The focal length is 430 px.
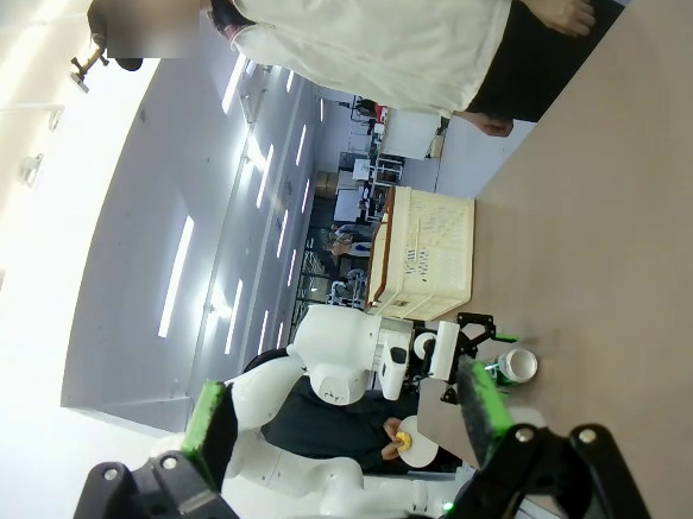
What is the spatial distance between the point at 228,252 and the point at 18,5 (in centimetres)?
315.8

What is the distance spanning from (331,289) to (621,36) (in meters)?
4.77

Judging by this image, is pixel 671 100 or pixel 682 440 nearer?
pixel 682 440

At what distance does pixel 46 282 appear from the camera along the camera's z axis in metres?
2.08

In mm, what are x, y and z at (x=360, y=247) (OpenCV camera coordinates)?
(166, -139, 5027)

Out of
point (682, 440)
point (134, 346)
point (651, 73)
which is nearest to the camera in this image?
point (682, 440)

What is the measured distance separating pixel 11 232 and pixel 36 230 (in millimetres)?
299

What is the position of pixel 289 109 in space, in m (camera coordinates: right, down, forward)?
(-0.698, -1.827, 5.012)

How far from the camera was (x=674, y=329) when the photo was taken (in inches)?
11.97

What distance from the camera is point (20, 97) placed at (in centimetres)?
216.4

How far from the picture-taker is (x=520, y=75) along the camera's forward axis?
2.294ft

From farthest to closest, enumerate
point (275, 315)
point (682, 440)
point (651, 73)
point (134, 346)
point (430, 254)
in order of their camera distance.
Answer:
point (275, 315)
point (134, 346)
point (430, 254)
point (651, 73)
point (682, 440)

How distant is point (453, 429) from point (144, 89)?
267.1cm

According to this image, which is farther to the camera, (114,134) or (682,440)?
(114,134)

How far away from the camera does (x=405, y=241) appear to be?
36.62 inches

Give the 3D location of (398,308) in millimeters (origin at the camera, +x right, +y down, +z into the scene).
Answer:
(134, 125, 1098)

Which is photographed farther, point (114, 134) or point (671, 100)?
point (114, 134)

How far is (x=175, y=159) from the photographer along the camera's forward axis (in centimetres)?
320.9

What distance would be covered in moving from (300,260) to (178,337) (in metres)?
1.87

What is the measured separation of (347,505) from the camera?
2.959 ft

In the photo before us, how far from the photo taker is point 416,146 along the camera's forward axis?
3977 millimetres

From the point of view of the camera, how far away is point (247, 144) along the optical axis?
4643 millimetres

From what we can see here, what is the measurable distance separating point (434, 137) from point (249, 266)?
8.125 feet
